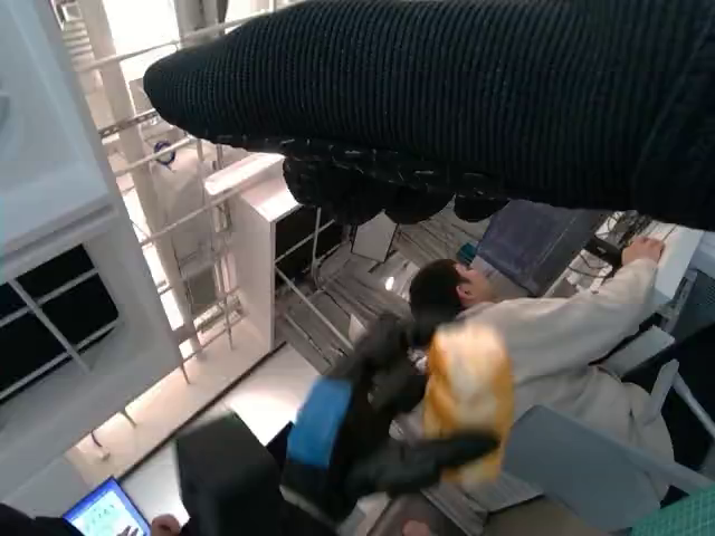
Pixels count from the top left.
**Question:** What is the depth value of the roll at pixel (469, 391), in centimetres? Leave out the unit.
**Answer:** 26.7

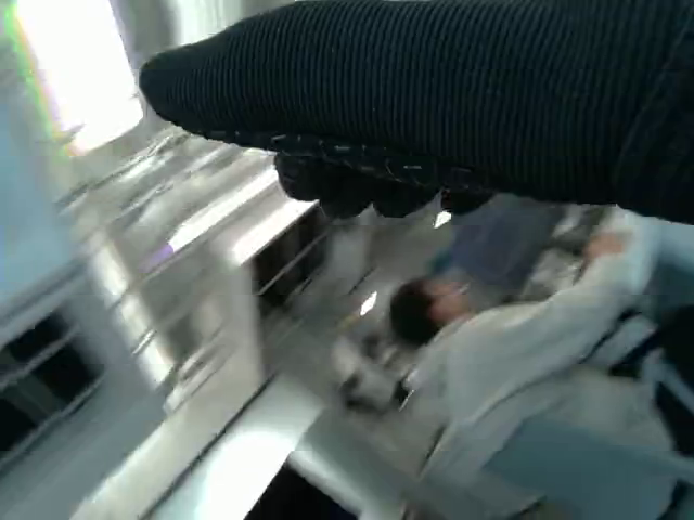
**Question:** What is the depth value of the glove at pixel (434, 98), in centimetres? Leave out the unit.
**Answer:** 6.1

